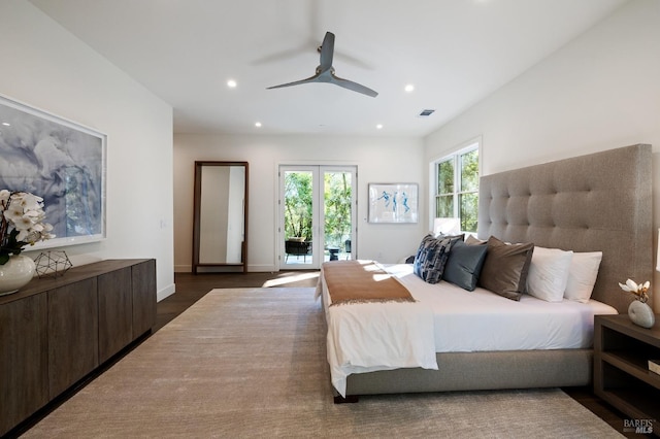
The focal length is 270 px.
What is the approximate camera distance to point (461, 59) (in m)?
2.67

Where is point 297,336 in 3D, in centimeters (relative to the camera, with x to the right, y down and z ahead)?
(-33, 117, 268)

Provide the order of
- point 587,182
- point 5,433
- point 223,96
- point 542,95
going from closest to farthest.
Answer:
point 5,433 < point 587,182 < point 542,95 < point 223,96

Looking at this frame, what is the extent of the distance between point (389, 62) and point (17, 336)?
3.50 metres

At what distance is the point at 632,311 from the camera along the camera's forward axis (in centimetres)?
157

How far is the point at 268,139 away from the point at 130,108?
260 centimetres

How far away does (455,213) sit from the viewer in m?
4.57

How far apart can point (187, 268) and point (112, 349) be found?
3.43 m

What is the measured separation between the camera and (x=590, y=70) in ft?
7.18

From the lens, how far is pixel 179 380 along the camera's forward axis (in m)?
1.97

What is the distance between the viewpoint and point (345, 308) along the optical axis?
1.74 meters

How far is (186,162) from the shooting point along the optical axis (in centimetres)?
542

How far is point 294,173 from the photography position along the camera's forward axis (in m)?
5.58

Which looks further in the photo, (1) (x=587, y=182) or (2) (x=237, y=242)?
(2) (x=237, y=242)

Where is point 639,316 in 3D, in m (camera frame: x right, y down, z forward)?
(1.78, 0.56, 1.53)

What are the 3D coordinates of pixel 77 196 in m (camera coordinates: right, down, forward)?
(-2.26, -0.21, 2.39)

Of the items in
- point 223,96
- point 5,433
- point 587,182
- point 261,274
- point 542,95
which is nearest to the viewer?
point 5,433

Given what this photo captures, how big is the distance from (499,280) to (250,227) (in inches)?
177

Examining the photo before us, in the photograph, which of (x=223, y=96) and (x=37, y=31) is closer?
(x=37, y=31)

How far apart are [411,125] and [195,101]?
3.54 meters

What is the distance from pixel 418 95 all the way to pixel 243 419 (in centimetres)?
382

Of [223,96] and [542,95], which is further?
[223,96]

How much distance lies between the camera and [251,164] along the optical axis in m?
5.48
